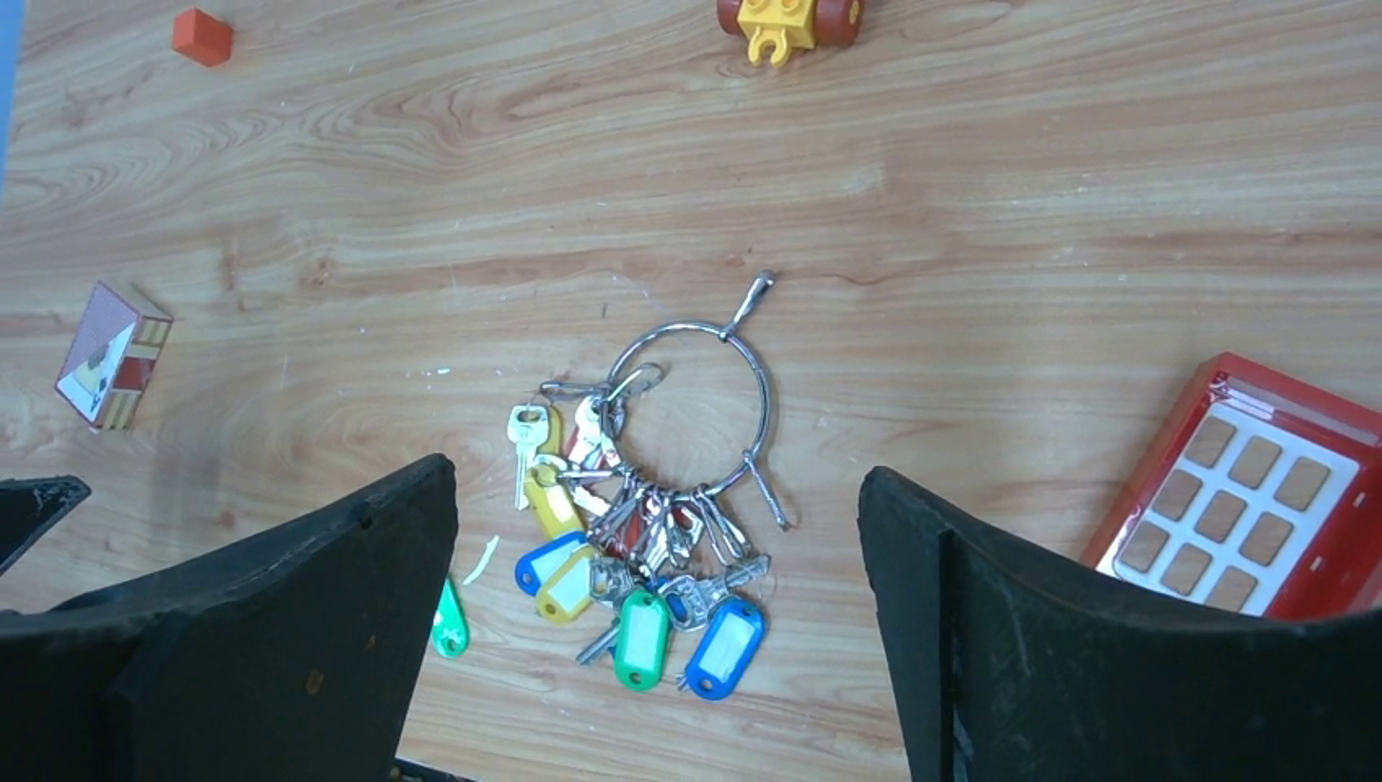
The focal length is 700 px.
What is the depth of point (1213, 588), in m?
0.236
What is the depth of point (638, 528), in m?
0.326
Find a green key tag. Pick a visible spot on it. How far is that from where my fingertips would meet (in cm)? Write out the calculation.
Where the fingertips would meet: at (656, 472), depth ≈ 14.9 cm
Green key tag: at (646, 618), depth ≈ 31.5 cm
Forward = object depth − fingertip depth = 31.5 − 14.9 = 16.6 cm
Right of the fingertips ≈ -1.1 cm
Down from the fingertips ≈ 8.6 cm
Straight-line distance = √(forward² + right² + down²) = √(16.6² + (-1.1)² + 8.6²) = 18.7 cm
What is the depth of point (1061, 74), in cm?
27.8
